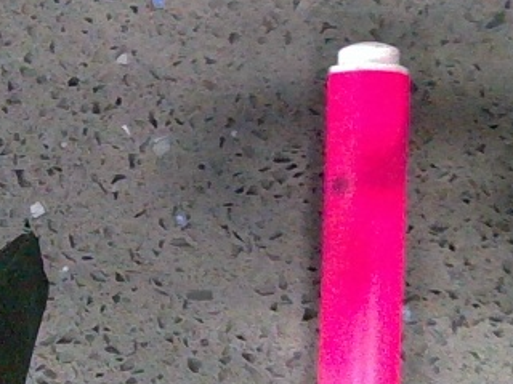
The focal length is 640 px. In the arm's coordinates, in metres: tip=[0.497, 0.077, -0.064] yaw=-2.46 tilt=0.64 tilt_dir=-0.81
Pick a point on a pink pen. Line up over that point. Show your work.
Pink pen: at (366, 268)
Spot straight below the gripper: (289, 240)
Gap right in the image: about 0.014 m
Gap up in the image: about -0.004 m
Image right, in the arm's axes = (cos(yaw), sin(yaw)) = (cos(-2.46), sin(-2.46)) = (-0.777, -0.630)
Image up, in the arm's axes = (-sin(yaw), cos(yaw)) = (0.630, -0.777)
Move = gap right * image right + gap up * image up = 0.014 * (-0.777, -0.630) + (-0.004) * (0.630, -0.777) = (-0.013, -0.006) m
New position = tip + move = (0.497, 0.077) + (-0.013, -0.006) = (0.484, 0.071) m
Distance to move = sqrt((-0.013)^2 + (-0.006)^2) = 0.014 m
Lined up before the move (within 0.02 m)? 0.014 < 0.02, so yes
